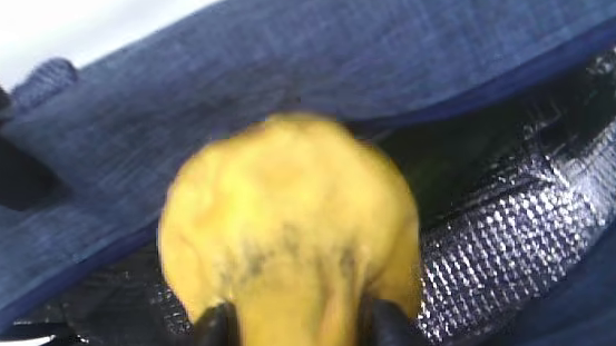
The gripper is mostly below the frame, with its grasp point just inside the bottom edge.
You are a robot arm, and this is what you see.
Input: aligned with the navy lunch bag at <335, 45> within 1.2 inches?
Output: no
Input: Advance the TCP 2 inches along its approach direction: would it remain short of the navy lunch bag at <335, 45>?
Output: no
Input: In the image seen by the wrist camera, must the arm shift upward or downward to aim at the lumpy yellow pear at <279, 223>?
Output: Looks like up.
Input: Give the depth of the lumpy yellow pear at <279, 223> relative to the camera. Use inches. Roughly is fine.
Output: 4 inches, roughly.
